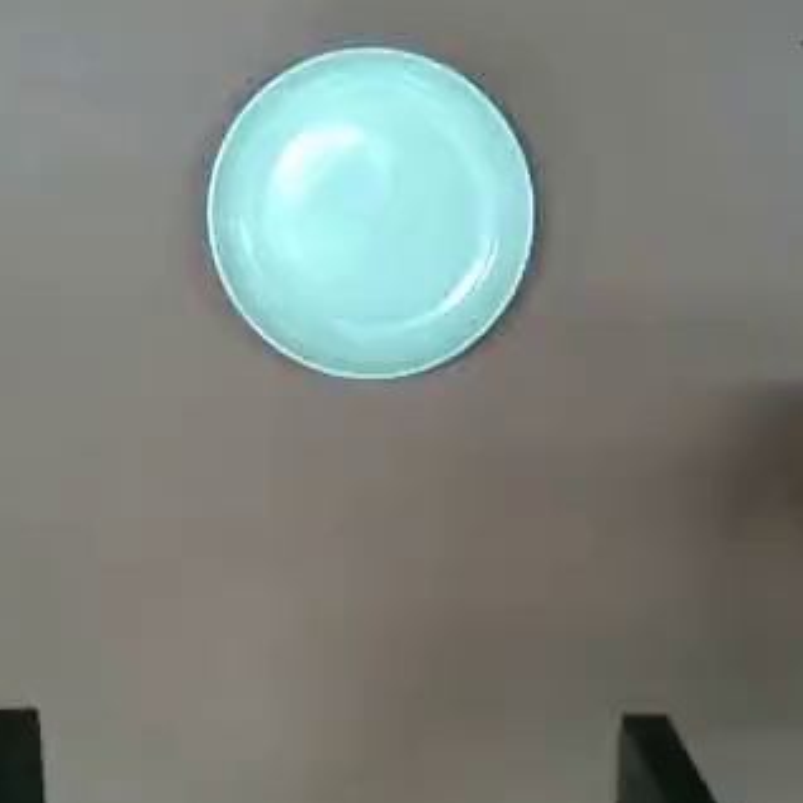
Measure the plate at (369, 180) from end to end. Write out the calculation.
True span ≈ 19.9 cm
Endpoints: (371, 49), (371, 377)
Span in pixels = 377 - 49 = 328 px
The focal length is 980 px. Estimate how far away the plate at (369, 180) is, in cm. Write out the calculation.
Distance = focal length × true span / span in pixels = 980 × 19.9 / 328 = 59.5 cm
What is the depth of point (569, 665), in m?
0.690
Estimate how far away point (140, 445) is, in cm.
65.7
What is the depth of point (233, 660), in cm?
69.1
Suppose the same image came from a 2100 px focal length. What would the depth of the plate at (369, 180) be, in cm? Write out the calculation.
Distance = focal length × true span / span in pixels = 2100 × 19.9 / 328 = 127.4 cm
